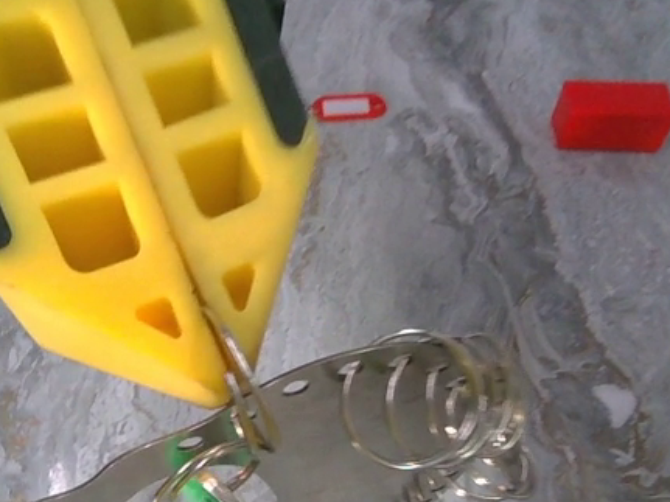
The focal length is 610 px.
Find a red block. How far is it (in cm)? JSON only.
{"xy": [614, 114], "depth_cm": 34.5}
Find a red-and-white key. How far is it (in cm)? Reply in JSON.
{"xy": [350, 104], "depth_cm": 40.4}
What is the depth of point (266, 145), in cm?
8.8
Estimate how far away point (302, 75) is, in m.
0.424
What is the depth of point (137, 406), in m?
0.292
